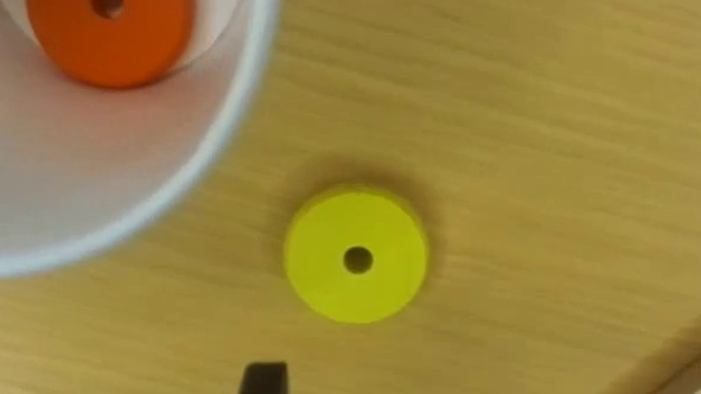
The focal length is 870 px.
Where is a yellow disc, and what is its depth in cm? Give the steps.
Pixel: (358, 248)
Edges: (285, 255), (427, 255)
Apparent size = 427 - 285 = 142 px
Physical size ≈ 3.6 cm
Distance from the camera = focal length * physical size / apparent size = 870 * 3.6 / 142 = 22.1 cm
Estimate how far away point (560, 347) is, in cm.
24.0
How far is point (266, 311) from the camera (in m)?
0.236
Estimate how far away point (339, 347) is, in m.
0.240
